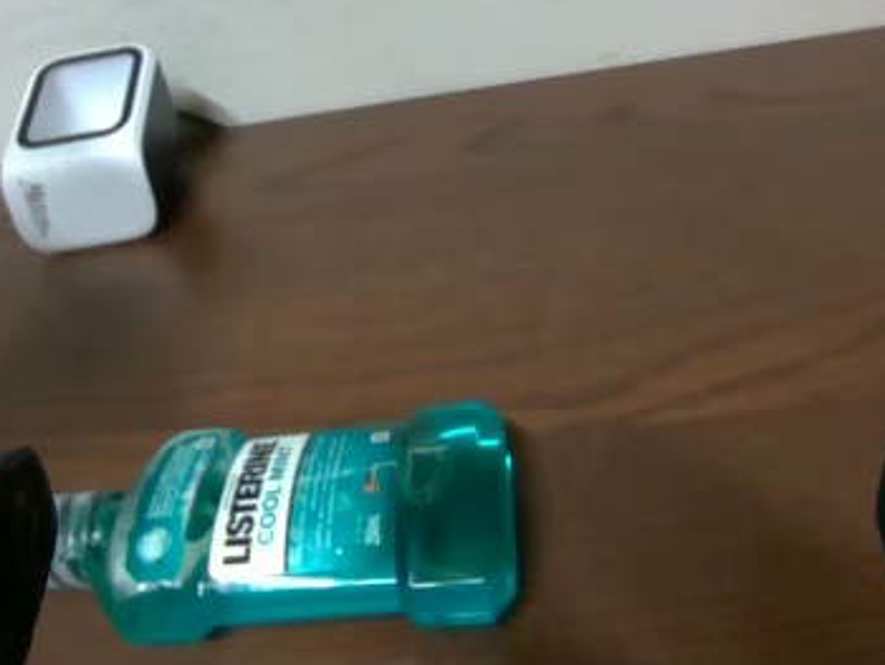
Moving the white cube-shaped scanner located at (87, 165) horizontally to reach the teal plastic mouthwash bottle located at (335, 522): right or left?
right
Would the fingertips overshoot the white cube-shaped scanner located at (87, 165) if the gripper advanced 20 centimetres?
no
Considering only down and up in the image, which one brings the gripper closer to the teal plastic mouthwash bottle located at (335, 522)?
down
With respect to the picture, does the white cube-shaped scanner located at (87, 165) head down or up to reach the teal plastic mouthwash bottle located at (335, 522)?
down
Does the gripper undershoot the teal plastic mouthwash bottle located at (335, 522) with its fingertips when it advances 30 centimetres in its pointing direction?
no
